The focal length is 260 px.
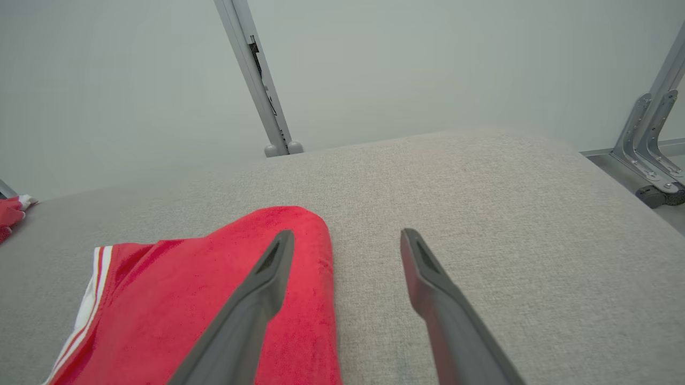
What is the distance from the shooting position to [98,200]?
43.6 centimetres

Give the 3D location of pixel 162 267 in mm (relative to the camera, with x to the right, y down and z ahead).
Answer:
(-153, 45, 222)

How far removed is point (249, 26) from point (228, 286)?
61.6 centimetres

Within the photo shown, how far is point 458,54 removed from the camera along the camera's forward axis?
2.009 feet

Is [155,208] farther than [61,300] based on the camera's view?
Yes

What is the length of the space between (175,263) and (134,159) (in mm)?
785

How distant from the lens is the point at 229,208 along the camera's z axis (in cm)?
33.2

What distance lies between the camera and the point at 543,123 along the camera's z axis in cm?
71.0

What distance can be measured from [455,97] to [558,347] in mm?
656

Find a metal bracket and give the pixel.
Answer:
[649,155]

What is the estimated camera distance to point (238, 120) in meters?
0.716

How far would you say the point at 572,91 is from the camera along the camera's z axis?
25.90 inches

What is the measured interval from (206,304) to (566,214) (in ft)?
1.054

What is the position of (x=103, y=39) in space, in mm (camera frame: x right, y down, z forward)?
(-558, -409, 585)

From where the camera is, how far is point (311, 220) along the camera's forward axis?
23.3 cm

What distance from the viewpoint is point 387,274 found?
21.8 cm

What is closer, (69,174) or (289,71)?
(289,71)

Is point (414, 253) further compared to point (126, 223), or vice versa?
point (126, 223)
